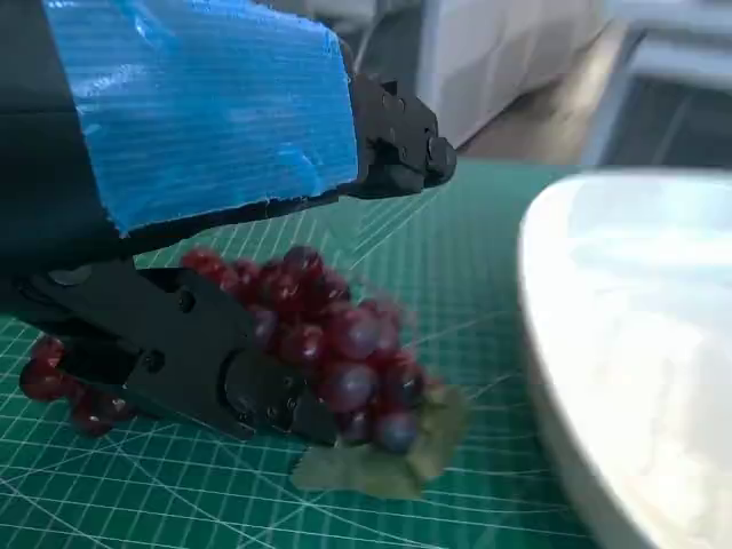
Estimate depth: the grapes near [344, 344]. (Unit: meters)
around 0.154m

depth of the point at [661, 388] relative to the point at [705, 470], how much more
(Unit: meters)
around 0.030m

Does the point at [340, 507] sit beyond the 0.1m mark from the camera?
yes

